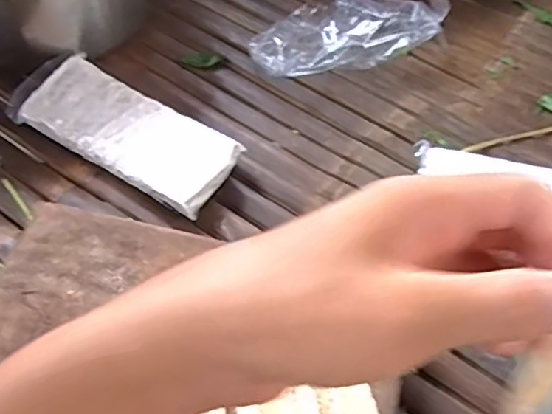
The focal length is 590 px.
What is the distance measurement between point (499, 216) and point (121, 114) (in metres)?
0.408

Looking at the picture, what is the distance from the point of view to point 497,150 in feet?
1.869

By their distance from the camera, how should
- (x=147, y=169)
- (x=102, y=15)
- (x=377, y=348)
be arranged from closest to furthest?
(x=377, y=348)
(x=147, y=169)
(x=102, y=15)

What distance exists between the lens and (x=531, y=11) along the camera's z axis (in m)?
0.693

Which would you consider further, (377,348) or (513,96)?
(513,96)

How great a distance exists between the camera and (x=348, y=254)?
0.572 feet

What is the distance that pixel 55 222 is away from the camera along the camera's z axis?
0.448 meters

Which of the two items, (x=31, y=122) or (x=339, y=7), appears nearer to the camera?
(x=31, y=122)

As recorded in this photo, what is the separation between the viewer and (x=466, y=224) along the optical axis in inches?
7.50

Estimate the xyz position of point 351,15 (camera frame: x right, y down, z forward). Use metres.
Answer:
(0.078, -0.197, 0.614)

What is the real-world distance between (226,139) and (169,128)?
2.10 inches

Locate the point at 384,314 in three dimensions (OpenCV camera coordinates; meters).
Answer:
(0.030, 0.030, 0.164)

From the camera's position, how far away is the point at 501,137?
0.577 metres

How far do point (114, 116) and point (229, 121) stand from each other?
11.5 cm

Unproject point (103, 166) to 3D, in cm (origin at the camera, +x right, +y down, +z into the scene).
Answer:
(-14.8, -3.5, 51.1)

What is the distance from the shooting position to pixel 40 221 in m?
0.451

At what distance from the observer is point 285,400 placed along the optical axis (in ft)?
1.223

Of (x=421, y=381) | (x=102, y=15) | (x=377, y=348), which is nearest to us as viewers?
(x=377, y=348)

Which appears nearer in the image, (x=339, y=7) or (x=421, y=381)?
(x=421, y=381)

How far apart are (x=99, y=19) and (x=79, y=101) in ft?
0.302

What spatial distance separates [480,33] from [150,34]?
14.41 inches

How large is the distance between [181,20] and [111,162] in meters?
0.226

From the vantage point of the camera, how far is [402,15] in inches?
23.88
